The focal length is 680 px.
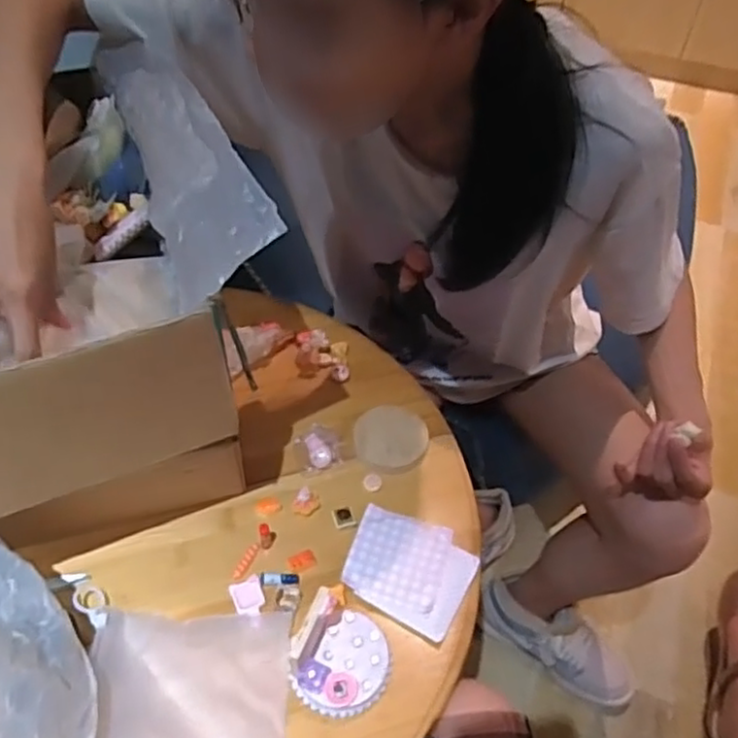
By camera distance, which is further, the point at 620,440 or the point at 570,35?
the point at 620,440

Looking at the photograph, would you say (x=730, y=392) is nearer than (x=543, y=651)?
No

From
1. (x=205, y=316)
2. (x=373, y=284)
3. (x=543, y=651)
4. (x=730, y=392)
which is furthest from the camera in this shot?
(x=730, y=392)

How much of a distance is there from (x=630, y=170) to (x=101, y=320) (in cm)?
43.4

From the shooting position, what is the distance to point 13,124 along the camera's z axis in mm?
480

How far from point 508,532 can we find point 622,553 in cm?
33.5

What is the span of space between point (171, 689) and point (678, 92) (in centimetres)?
208.3

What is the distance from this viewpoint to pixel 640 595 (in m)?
1.089

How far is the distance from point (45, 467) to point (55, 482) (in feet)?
0.050

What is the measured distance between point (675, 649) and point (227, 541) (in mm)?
805

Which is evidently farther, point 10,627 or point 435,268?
point 435,268

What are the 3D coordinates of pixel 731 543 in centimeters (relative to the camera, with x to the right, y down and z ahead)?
(59.3, 28.5, 111.7)

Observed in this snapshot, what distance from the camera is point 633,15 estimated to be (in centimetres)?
191.5

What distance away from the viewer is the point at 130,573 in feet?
1.858

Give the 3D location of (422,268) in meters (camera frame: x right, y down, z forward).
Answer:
(0.053, -0.100, 0.678)

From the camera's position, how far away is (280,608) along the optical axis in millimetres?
540

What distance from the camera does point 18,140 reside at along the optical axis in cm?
47.8

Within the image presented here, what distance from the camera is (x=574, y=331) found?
86.5 cm

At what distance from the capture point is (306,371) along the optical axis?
69.9 centimetres

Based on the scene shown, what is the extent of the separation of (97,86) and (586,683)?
94.6 cm

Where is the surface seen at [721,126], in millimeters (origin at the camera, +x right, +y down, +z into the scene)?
(949, -653, 1841)

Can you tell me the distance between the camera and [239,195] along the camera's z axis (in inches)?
18.33

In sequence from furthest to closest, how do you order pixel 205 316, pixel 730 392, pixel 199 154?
pixel 730 392
pixel 199 154
pixel 205 316
